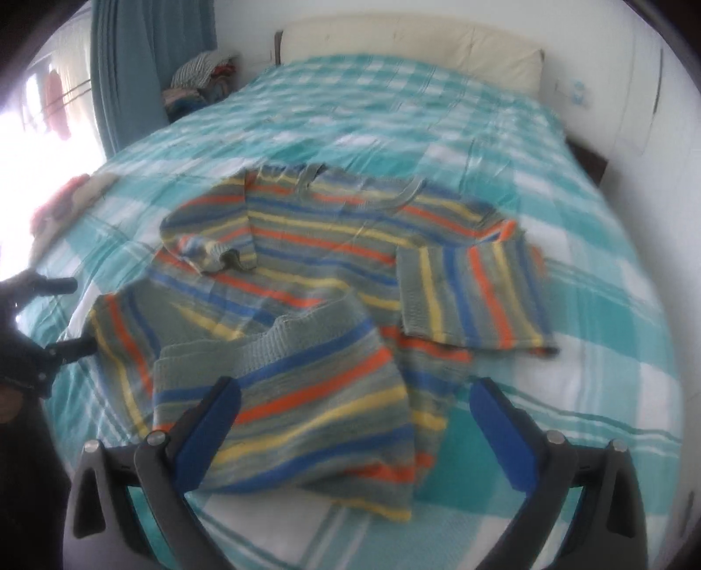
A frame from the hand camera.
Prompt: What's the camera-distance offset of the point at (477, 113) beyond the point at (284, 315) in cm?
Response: around 54 cm

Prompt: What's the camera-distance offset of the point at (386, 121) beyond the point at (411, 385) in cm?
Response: around 41 cm

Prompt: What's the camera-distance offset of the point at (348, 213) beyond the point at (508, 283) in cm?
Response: around 8 cm

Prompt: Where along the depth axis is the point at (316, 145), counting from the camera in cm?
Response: around 44 cm

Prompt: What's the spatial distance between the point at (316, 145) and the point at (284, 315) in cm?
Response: around 38 cm

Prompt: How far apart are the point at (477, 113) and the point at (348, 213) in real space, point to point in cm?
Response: around 90 cm

